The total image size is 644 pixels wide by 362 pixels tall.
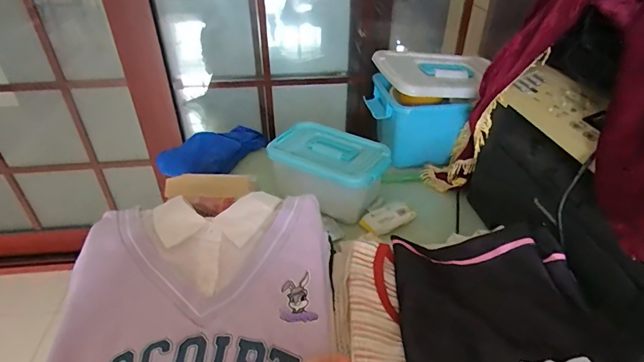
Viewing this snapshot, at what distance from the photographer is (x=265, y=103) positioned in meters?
0.93

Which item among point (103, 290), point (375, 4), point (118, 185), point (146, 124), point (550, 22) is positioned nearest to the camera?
point (103, 290)

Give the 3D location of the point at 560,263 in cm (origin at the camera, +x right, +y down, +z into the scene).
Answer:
(27.6, 9.5, 45.4)

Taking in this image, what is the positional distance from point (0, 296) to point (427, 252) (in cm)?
131.1

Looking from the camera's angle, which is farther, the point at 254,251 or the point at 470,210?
the point at 470,210

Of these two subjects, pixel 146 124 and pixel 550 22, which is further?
pixel 146 124

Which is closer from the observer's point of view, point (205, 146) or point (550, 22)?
point (550, 22)

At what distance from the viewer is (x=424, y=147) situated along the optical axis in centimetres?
78.7

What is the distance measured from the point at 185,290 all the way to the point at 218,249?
62 millimetres

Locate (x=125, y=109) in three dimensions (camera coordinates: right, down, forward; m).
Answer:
(-0.466, -0.169, 0.931)

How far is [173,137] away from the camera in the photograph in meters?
1.03

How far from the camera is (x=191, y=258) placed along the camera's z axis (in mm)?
464

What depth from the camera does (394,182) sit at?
0.76 metres

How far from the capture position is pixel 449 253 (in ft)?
1.75

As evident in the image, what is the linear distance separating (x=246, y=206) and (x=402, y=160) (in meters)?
0.39

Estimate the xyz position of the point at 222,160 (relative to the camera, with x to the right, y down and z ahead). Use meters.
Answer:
(-0.204, -0.041, 0.806)

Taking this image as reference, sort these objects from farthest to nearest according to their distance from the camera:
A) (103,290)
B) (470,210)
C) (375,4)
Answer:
(375,4) → (470,210) → (103,290)

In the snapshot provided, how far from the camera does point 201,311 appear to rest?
415 mm

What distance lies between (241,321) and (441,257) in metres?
0.28

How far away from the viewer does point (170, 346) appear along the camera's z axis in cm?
38.3

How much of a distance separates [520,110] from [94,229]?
0.58 m

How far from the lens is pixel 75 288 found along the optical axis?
431mm

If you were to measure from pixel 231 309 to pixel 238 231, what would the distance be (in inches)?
3.89
